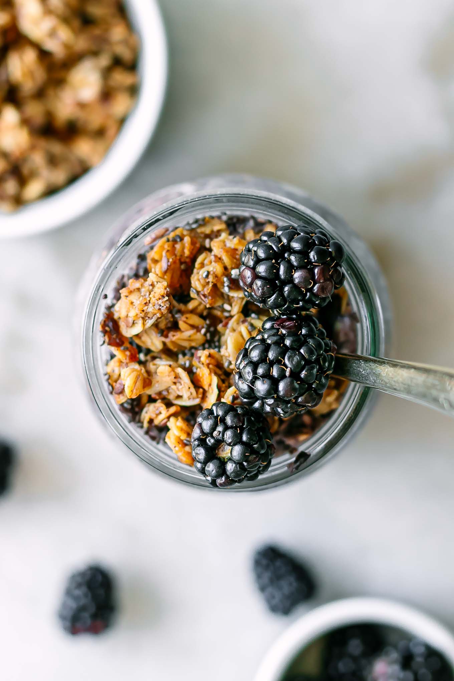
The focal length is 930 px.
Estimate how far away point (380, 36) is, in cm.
30.4
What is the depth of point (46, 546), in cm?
32.0
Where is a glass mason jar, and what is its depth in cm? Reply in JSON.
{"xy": [244, 205], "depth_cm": 24.5}
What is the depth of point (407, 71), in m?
0.306
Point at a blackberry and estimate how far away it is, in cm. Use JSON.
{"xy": [291, 268], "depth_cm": 21.1}
